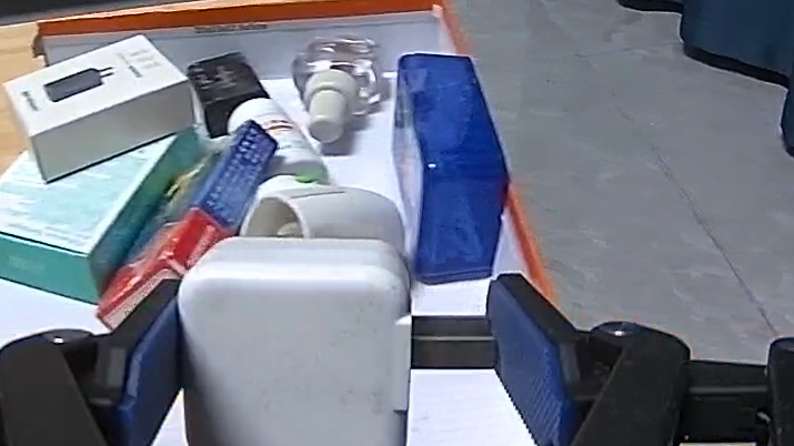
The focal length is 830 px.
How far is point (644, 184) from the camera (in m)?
0.958
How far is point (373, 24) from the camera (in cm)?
44.4
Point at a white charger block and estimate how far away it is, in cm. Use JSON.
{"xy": [294, 358], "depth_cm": 11.9}
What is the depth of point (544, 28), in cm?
130.2
